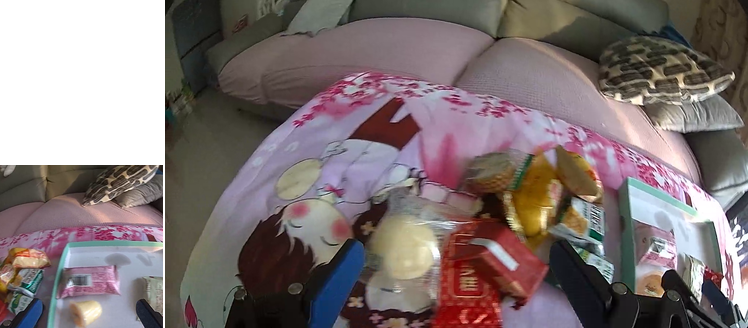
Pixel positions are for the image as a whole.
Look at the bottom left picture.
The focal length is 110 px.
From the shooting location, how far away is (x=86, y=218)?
421 mm

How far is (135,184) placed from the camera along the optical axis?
0.388m

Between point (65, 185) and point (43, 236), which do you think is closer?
point (43, 236)

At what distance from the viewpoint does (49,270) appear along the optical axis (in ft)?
0.775

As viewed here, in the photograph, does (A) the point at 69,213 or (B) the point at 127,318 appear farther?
(A) the point at 69,213

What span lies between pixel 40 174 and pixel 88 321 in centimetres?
111.1

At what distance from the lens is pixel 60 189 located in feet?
2.671

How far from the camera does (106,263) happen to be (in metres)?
0.233

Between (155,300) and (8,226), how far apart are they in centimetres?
69.5

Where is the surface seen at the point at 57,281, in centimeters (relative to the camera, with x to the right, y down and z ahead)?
(-4.1, 5.9, 18.2)

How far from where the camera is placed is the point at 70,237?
12.67 inches

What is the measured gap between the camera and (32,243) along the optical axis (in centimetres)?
32.6

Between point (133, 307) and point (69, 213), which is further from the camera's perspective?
point (69, 213)

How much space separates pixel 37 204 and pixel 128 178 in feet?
2.309

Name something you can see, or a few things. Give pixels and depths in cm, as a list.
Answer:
- pink packet [91, 282]: 16.4 cm
- pale roll [86, 311]: 12.5 cm
- cream packet [157, 294]: 14.2 cm
- tray [56, 283]: 17.7 cm

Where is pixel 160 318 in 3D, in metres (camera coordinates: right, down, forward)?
(0.059, 0.051, 0.056)

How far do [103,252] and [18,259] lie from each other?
185 mm

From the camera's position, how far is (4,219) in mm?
637
